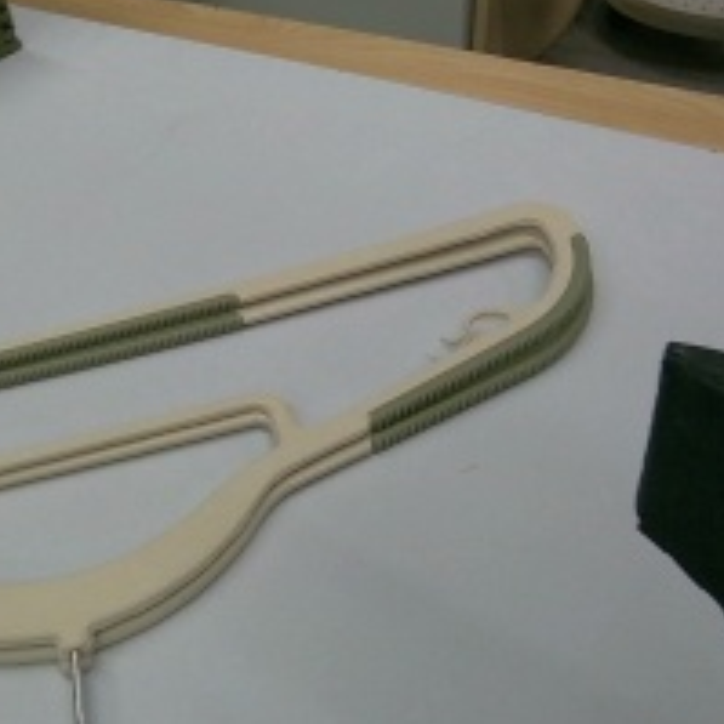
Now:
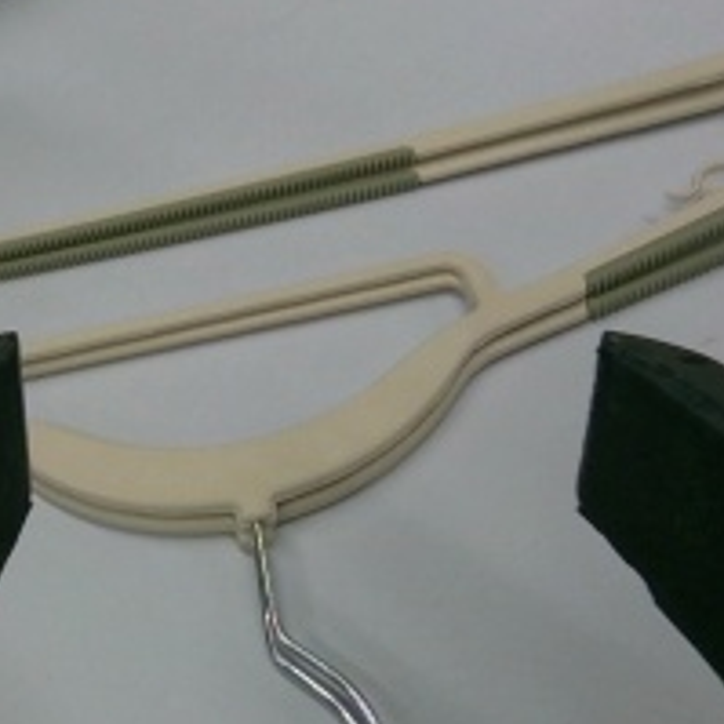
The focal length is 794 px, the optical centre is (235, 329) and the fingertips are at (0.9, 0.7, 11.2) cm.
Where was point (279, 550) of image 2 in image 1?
[95, 675]
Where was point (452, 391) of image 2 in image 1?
[253, 522]
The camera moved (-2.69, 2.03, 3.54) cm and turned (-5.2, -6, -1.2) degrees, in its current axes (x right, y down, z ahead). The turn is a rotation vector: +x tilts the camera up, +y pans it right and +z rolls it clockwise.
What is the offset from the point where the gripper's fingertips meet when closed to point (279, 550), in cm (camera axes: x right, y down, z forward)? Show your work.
Same point in image 1: (95, 675)
Lens distortion: small
Corrected for the turn = (95, 675) rotated by (5.2, 6, 1.2) degrees = (177, 586)
Shift in x = 177 - 279 = -102 px
Pixels from centre = 177 - 235 = -58 px
Depth = (focal length * move right - pixels from centre * move ahead) / shift = (794 * (-2.69) - (-58) * 3.54) / (-102) = (-2135.86 - (-205.32)) / (-102) = -1930.54 / (-102) = 18.9 cm
Right of the camera = (x - centre x) * depth / focal length = (279 - 235) * 18.9 / 794 = 1.0 cm
Down from the camera = (y - centre y) * depth / focal length = (550 - 329) * 18.9 / 794 = 5.3 cm
From the fingertips = (right, down, depth) - fingertips = (1.0, 5.3, 18.9) - (0.9, 0.7, 11.2) = (0.1, 4.6, 7.7) cm
Would closing now pinch that exact spot? no
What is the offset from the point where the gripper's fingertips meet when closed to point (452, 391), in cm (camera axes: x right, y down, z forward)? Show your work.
Same point in image 1: (253, 522)
Lens distortion: small
Corrected for the turn = (253, 522) rotated by (5.2, 6, 1.2) degrees = (332, 449)
Shift in x = 332 - 452 = -120 px
Pixels from centre = 332 - 235 = 97 px
Depth = (focal length * move right - pixels from centre * move ahead) / shift = (794 * (-2.69) - 97 * 3.54) / (-120) = (-2135.86 - 343.38) / (-120) = -2479.24 / (-120) = 20.7 cm
Right of the camera = (x - centre x) * depth / focal length = (452 - 235) * 20.7 / 794 = 5.7 cm
Down from the camera = (y - centre y) * depth / focal length = (391 - 329) * 20.7 / 794 = 1.6 cm
From the fingertips = (right, down, depth) - fingertips = (5.7, 1.6, 20.7) - (0.9, 0.7, 11.2) = (4.8, 0.9, 9.5) cm
Would closing now pinch that exact spot? no
